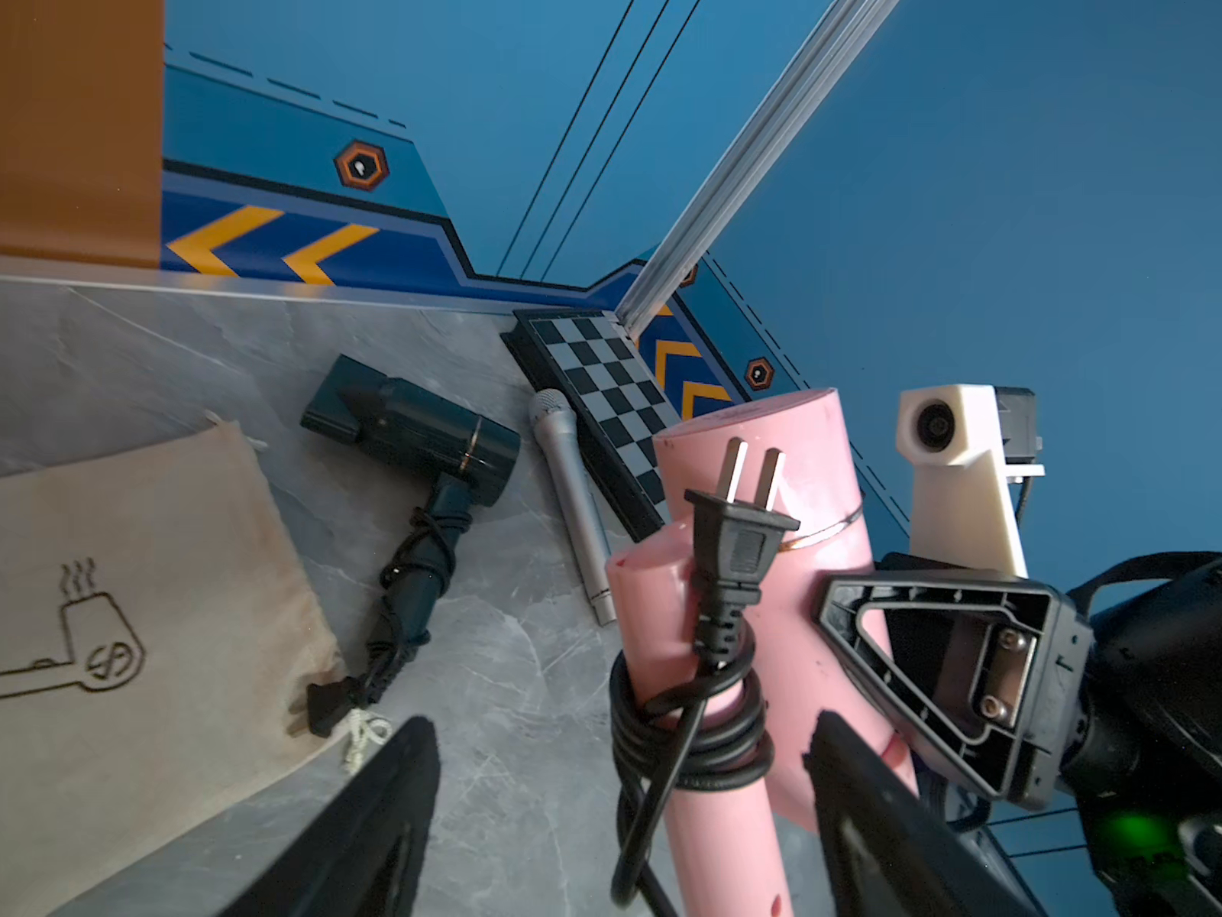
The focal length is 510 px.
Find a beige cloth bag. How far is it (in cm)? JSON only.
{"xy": [172, 509], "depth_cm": 31.5}
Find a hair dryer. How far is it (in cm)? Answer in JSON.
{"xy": [438, 433], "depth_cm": 40.5}
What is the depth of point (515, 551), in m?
0.46
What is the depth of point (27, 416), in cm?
30.8
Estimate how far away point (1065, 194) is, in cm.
50.7
